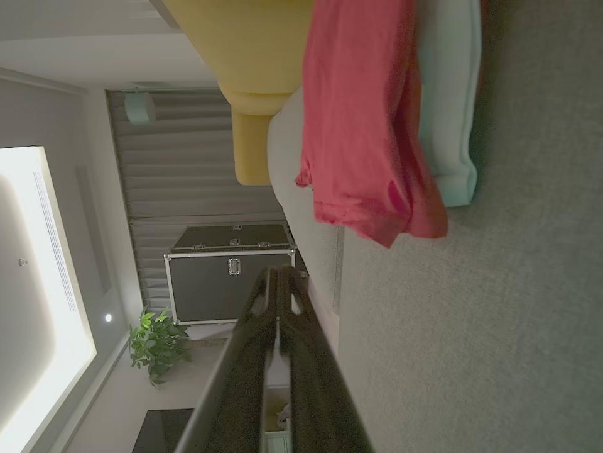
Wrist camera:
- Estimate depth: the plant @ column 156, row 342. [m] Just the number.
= 3.093
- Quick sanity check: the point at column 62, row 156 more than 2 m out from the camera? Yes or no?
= Yes
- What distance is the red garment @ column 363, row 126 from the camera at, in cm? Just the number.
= 17.1
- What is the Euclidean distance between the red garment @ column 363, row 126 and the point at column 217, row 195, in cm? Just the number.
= 369.5
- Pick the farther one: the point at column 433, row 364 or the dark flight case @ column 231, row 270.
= dark flight case @ column 231, row 270
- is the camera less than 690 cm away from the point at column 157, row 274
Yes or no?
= Yes
